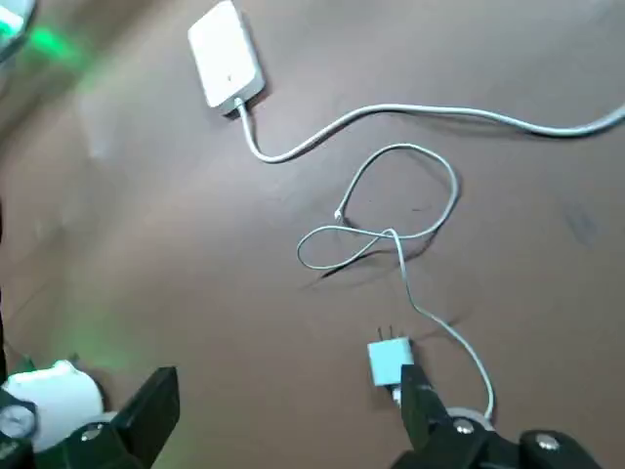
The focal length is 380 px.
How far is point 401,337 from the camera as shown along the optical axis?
0.39 meters

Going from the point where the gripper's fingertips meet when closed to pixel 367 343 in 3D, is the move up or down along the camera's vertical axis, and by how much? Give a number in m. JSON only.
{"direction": "down", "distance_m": 0.066}

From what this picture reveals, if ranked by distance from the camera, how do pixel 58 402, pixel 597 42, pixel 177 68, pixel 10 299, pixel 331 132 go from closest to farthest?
pixel 597 42 < pixel 331 132 < pixel 58 402 < pixel 177 68 < pixel 10 299

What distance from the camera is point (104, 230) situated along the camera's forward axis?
0.67m

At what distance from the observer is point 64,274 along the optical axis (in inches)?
27.41

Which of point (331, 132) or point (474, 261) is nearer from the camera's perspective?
point (474, 261)

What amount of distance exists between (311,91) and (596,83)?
329 millimetres

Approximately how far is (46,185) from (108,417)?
50.8 cm

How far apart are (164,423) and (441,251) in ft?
1.13

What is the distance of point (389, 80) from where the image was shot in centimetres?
47.8

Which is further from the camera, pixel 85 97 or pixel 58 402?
pixel 85 97

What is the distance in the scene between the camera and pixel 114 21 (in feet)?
2.62

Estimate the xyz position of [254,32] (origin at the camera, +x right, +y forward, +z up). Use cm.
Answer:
(-9.5, 60.3, 32.6)

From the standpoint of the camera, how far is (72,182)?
2.441 feet

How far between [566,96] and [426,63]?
15.9 cm

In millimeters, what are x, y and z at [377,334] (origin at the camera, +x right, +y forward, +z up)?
(71, 422, -110)

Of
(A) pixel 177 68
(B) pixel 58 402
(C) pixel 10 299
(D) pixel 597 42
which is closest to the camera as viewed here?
(D) pixel 597 42

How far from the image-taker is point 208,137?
0.60 metres

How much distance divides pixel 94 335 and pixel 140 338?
4.38 inches

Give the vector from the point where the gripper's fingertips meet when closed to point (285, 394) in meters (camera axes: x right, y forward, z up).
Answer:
(-0.026, 0.301, -0.137)

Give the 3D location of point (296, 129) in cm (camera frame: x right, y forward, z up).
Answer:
(-2.4, 52.7, 14.9)

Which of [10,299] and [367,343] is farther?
[10,299]

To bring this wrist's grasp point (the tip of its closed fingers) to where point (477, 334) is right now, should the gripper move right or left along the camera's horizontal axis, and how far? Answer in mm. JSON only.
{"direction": "right", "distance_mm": 172}

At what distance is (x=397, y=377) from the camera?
1.244 ft

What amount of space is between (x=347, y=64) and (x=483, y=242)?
0.979 feet

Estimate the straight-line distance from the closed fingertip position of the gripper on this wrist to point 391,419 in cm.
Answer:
29.3

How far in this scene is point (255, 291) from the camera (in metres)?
0.50
